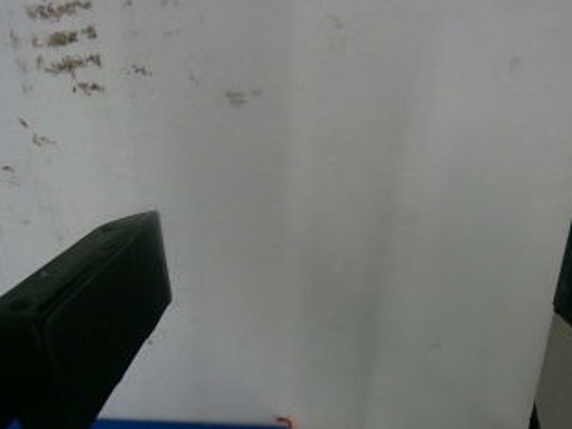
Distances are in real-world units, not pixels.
distance from the spot at <193, 391> to the spot at <314, 237>? Roughly is fine. -> About 5 in.
If you stretched a string from the spot at <292, 417> straight to the spot at <473, 407>, how long would it be? Roughly is fine. -> Best guess: 4 in.
Can you tell if the spot at <314, 237> is more than 18 in away from the camera? -> no
So is the spot at <270, 160> further from the camera than 14 in, would you say? -> no
If I'm looking through this camera, how far away is the spot at <292, 417>? Roughly is fine. -> About 9 in.
The spot at <193, 391> and the spot at <107, 101>: which is further from the camera? -> I think the spot at <193, 391>.
how far away is the spot at <356, 307> from the spot at <107, 101>
Roughly is fine. -> They're about 6 in apart.
Depth estimate for the spot at <473, 407>, please. Roughly is fine. -> The depth is 9 in.
